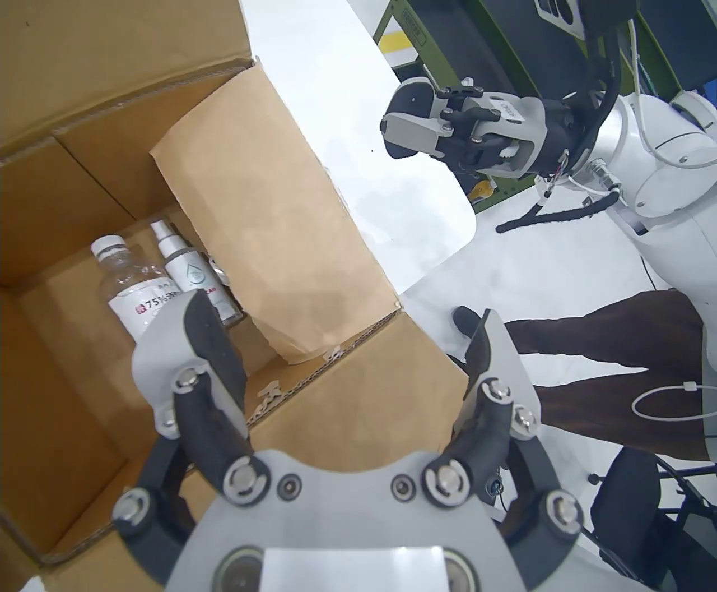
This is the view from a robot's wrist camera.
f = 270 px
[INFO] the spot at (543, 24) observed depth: 73.0 cm
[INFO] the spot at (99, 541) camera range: 13.8 cm
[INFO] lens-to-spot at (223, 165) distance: 21.4 cm
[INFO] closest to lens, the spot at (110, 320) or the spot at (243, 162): the spot at (243, 162)
